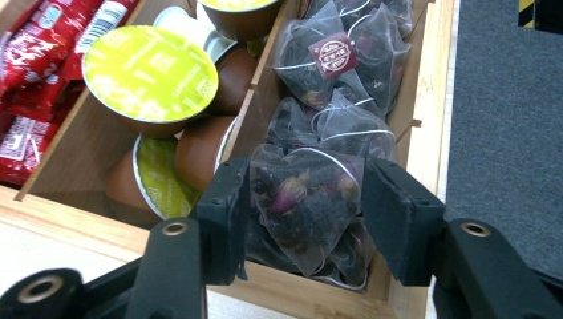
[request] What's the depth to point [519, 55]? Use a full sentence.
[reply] The depth of point [519, 55] is 38.7 in.
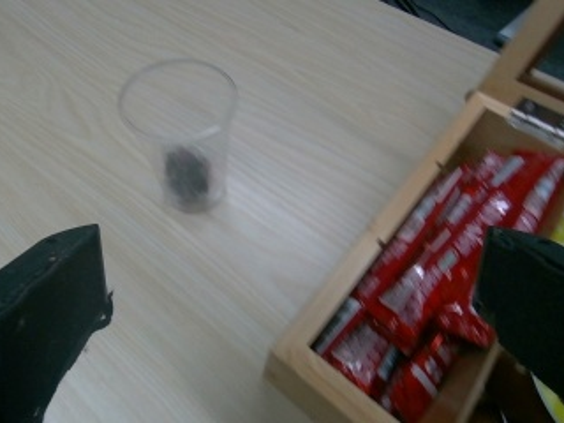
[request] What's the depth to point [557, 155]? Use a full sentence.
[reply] The depth of point [557, 155] is 10.2 in.
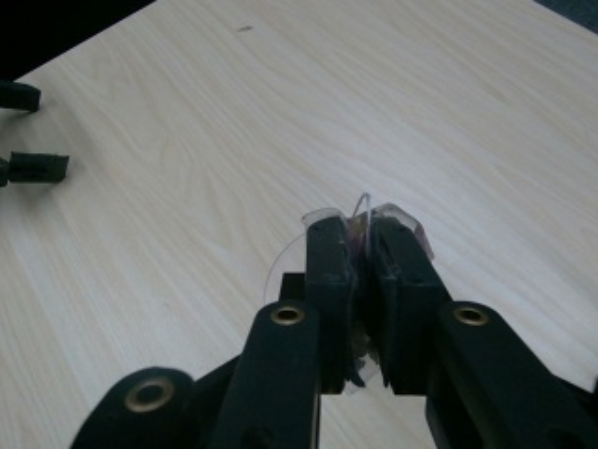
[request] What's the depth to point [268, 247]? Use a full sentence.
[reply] The depth of point [268, 247] is 11.6 in.
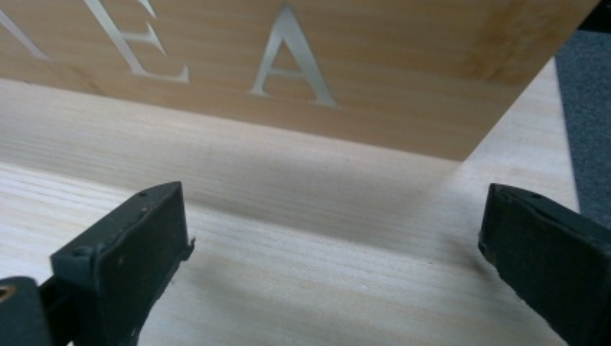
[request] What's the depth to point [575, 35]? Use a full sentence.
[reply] The depth of point [575, 35] is 40.5 in.
